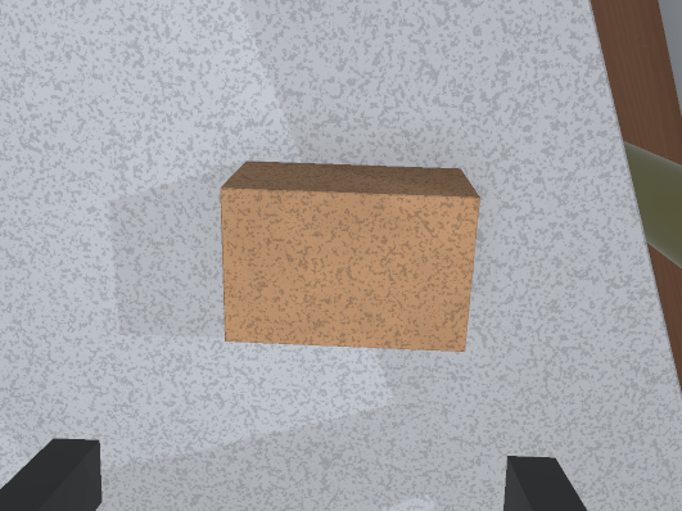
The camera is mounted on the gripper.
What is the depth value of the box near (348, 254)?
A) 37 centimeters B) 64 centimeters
A) 37 centimeters

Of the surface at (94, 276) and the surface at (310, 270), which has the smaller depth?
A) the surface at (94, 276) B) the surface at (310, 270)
B) the surface at (310, 270)

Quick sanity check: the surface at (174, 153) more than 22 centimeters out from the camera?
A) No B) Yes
B) Yes

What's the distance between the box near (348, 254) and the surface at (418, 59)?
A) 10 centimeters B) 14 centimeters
B) 14 centimeters

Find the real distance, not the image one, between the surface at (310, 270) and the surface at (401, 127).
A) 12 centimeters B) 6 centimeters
A) 12 centimeters

